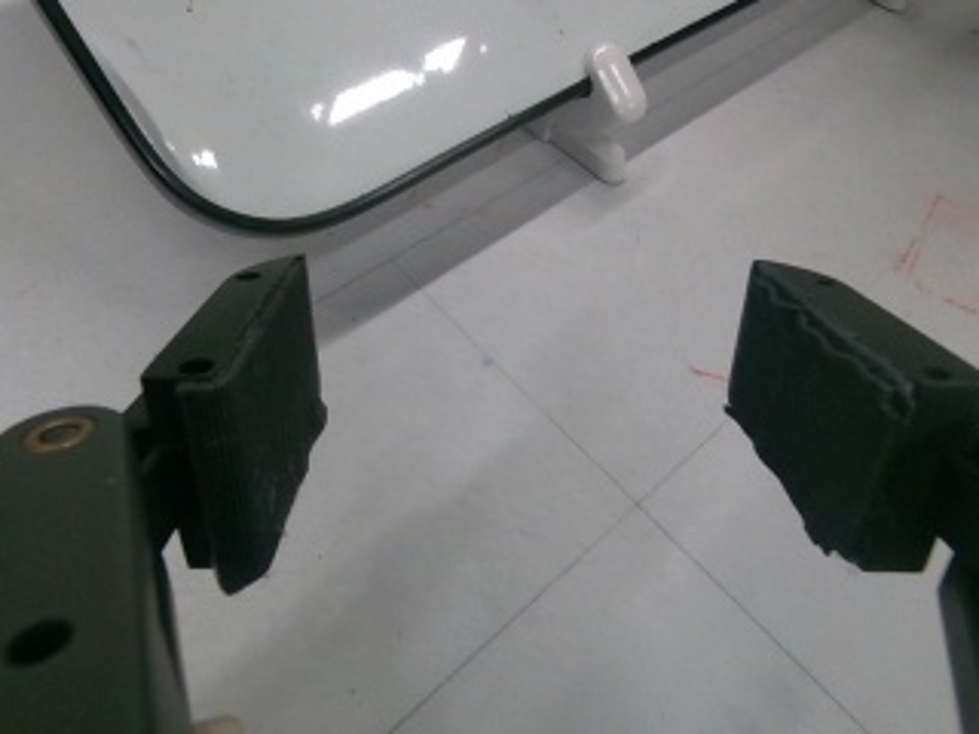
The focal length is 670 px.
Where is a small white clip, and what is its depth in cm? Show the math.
Position in the image: (579, 129)
Edge pixels: (573, 158), (634, 77)
Size in pixels = √((634 - 573)² + (158 - 77)²) = 101 px
Physical size ≈ 3.1 cm
Distance from the camera = focal length · physical size / size in pixels = 670 · 3.1 / 101 = 20.6 cm
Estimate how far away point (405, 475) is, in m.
0.151
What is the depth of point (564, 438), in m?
0.158
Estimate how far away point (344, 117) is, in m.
0.153
